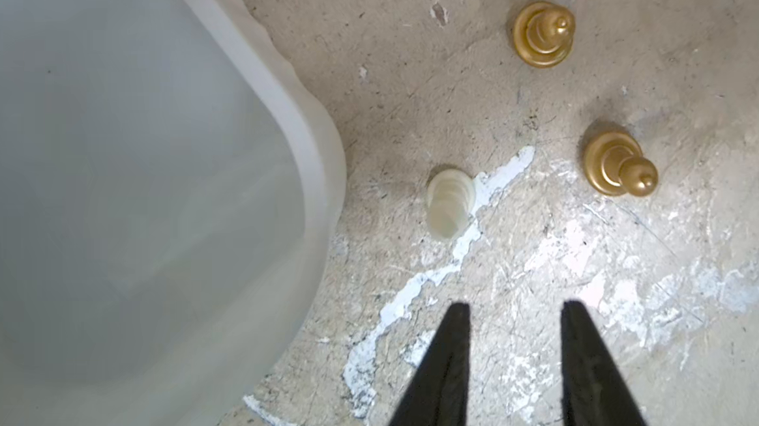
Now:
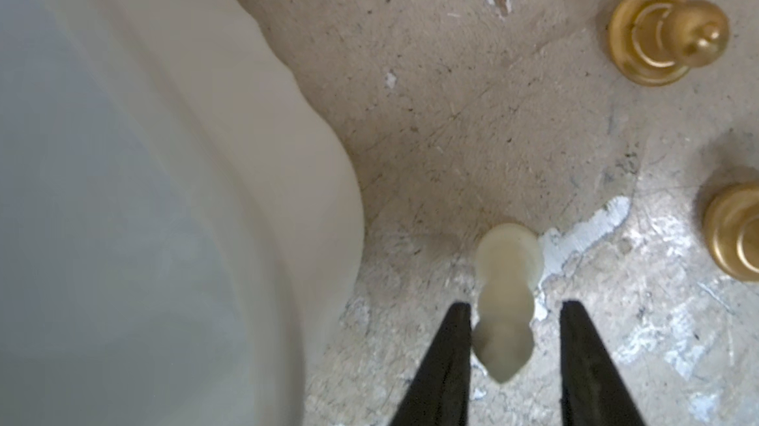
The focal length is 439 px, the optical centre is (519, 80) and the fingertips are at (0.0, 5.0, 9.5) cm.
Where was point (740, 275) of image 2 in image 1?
[610, 196]
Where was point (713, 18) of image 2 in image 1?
[563, 15]
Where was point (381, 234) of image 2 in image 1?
[356, 185]
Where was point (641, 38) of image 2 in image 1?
[533, 36]
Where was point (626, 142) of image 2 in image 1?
[529, 108]
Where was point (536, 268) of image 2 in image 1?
[471, 201]
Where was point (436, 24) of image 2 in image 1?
[395, 32]
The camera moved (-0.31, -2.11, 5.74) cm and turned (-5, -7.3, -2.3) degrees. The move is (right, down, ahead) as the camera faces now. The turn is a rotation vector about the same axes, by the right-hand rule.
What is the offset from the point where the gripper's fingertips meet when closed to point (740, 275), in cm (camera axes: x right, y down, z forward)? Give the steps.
Match in image 1: (610, 196)
Lens distortion: small
Without the rotation = (610, 196) rotated by (5, 7.3, 2.3) degrees = (664, 164)
Parallax in y = 164 - 275 = -111 px
Pixels from centre = 164 - 80 = 84 px
Depth = (focal length * move down - pixels from centre * move ahead) / parallax = (439 * (-2.11) - 84 * 5.74) / (-111) = (-926.29 - 482.16) / (-111) = -1408.45 / (-111) = 12.7 cm
Right of the camera ≈ 6.4 cm
Down from the camera ≈ 5.3 cm
Offset = (right, down, depth) - fingertips = (6.4, 5.3, 12.7) - (0.0, 5.0, 9.5) = (6.4, 0.3, 3.2) cm
Between the fingers? no
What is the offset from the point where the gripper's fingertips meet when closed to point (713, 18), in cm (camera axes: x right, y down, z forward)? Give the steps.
Match in image 1: (563, 15)
Lens distortion: small
Without the rotation = (563, 15) rotated by (5, 7.3, 2.3) degrees = (625, -24)
Parallax in x = 625 - 713 = -88 px
Pixels from centre = 625 - 519 = 106 px
Depth = (focal length * move right - pixels from centre * move ahead) / parallax = (439 * (-0.31) - 106 * 5.74) / (-88) = (-136.09 - 608.44) / (-88) = -744.53 / (-88) = 8.5 cm
Right of the camera = (x - centre x) * depth / focal length = (713 - 519) * 8.5 / 439 = 3.8 cm
Down from the camera = (y - centre y) * depth / focal length = (18 - 80) * 8.5 / 439 = -1.2 cm
Offset = (right, down, depth) - fingertips = (3.8, -1.2, 8.5) - (0.0, 5.0, 9.5) = (3.8, -6.2, -1.0) cm
Between the fingers? no
